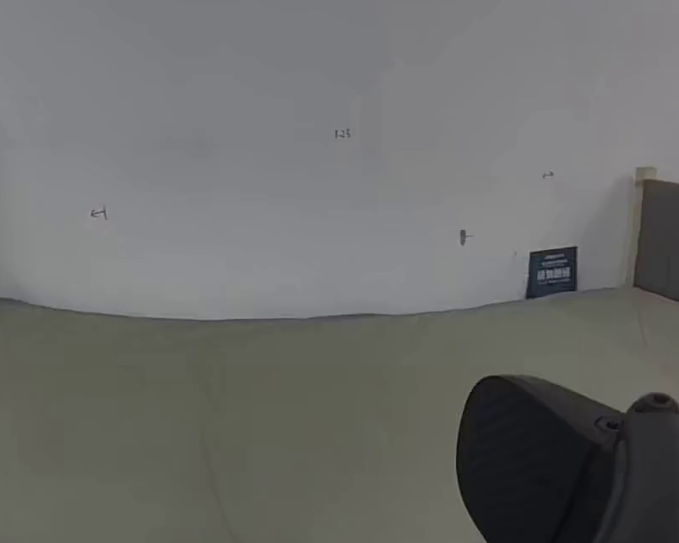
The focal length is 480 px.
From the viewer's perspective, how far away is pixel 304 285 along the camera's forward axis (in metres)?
1.26

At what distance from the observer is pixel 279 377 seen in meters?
0.93

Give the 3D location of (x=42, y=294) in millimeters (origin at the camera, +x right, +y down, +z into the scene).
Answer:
(-808, 99, 1164)

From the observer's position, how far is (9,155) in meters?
1.04

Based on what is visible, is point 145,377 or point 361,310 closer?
point 145,377

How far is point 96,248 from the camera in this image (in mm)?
1152

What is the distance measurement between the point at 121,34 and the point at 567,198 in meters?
1.32

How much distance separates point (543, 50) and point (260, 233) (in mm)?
932

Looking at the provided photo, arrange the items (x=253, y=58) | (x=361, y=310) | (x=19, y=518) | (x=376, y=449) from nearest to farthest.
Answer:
(x=19, y=518), (x=376, y=449), (x=253, y=58), (x=361, y=310)

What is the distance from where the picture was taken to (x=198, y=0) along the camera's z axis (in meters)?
1.02

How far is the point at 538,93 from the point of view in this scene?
1229 mm

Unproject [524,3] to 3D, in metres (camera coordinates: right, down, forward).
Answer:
(0.558, -0.686, 1.152)

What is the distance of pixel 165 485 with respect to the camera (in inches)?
23.59

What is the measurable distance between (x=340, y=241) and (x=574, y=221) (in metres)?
0.71

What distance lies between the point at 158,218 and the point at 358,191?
1.698 ft

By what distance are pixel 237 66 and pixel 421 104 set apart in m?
0.48

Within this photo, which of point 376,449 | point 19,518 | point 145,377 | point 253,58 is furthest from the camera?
point 253,58

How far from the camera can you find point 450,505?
1.991 feet

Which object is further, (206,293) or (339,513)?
(206,293)

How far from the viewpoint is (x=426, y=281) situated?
1.32 metres

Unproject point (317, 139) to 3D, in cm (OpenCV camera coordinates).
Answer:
(-4.8, -32.5, 116.5)

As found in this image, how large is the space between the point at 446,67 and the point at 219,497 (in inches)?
42.76

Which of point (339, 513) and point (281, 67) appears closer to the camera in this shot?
point (339, 513)
